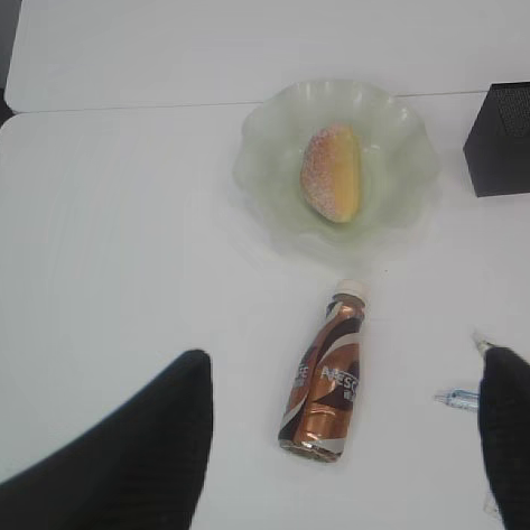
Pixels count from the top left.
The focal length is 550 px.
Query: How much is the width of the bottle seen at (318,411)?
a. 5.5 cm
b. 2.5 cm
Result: a
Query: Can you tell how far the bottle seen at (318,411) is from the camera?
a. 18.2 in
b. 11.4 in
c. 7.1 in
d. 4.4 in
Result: a
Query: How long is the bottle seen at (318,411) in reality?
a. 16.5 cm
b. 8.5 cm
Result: a
